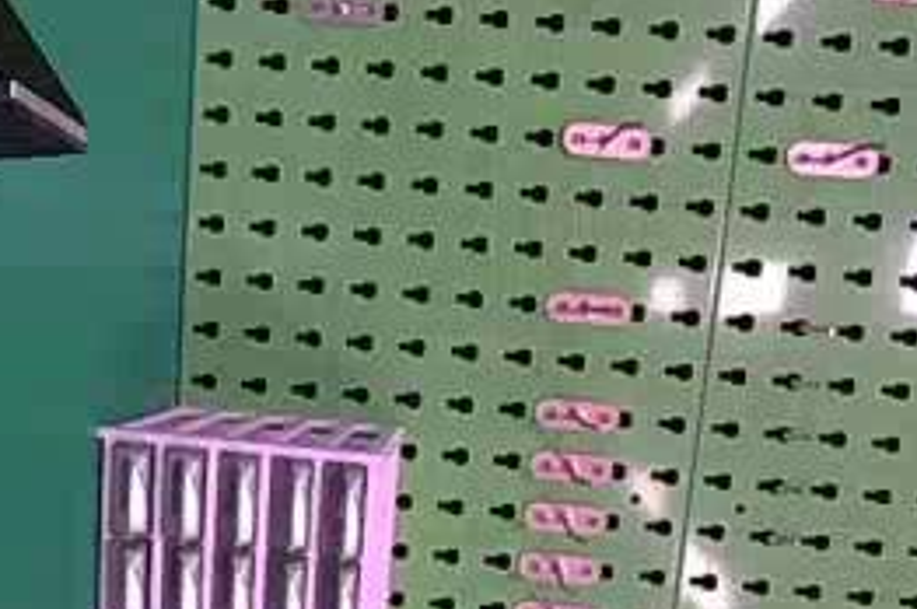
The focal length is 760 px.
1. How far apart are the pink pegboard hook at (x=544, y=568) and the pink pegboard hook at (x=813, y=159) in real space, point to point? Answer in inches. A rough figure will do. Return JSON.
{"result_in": 18}
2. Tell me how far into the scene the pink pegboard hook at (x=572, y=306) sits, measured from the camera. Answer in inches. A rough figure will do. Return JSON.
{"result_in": 27}
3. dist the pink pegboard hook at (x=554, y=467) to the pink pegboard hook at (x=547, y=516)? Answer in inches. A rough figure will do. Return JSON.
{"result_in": 2}
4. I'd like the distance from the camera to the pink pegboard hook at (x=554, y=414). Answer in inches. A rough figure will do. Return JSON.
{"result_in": 28}
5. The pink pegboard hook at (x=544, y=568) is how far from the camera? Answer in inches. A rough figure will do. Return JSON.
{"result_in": 29}
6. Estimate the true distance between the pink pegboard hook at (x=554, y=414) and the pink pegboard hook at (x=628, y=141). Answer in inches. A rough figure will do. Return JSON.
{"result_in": 10}
